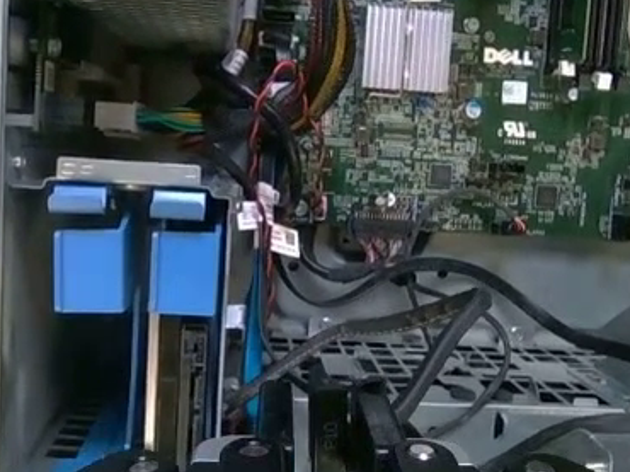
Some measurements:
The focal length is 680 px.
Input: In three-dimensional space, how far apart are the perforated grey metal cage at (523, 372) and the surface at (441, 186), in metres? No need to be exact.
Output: 0.10
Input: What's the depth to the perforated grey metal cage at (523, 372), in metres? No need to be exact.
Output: 0.34
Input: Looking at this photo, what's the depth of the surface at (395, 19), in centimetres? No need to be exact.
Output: 33
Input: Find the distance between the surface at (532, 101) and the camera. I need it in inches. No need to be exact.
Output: 14
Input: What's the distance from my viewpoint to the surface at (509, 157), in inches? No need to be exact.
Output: 14
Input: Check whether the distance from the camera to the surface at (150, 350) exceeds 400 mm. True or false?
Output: False
